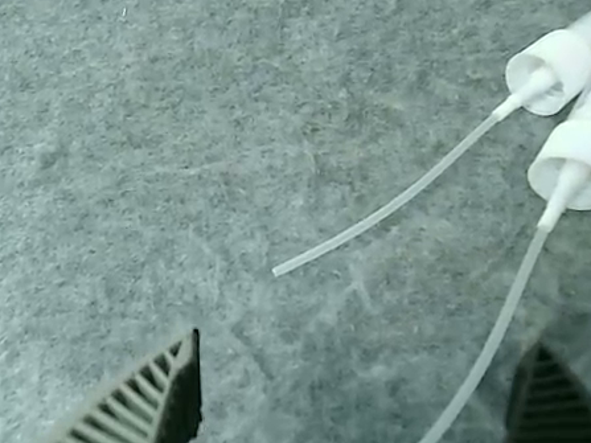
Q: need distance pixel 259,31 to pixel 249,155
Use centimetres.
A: 5.2
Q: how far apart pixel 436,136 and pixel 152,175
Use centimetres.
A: 9.1
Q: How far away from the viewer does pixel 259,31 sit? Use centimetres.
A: 21.5
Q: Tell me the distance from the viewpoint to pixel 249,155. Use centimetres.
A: 19.2
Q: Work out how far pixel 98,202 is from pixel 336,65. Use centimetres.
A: 9.1
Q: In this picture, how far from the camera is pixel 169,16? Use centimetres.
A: 22.8
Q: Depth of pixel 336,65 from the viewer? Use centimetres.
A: 20.1
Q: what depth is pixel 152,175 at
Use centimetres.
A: 19.6
